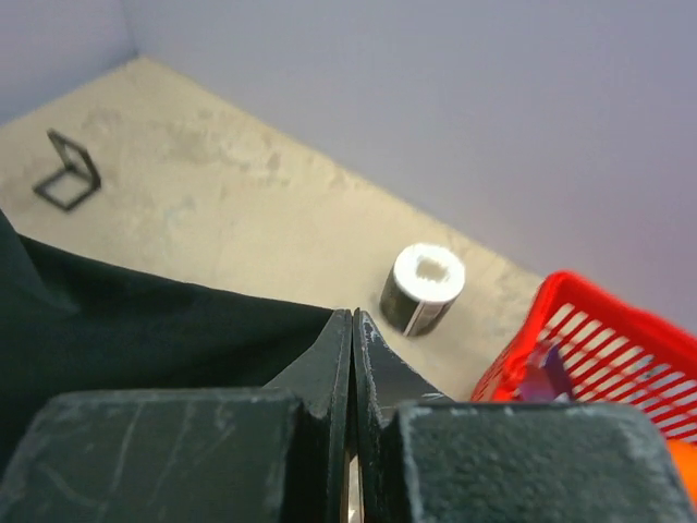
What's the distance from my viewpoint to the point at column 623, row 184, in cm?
57.5
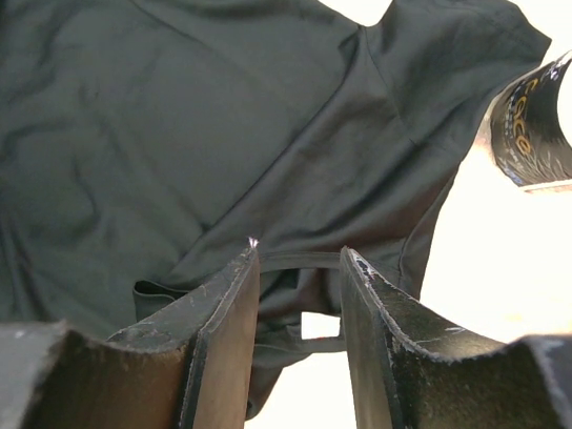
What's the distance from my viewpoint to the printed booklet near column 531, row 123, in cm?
27.0
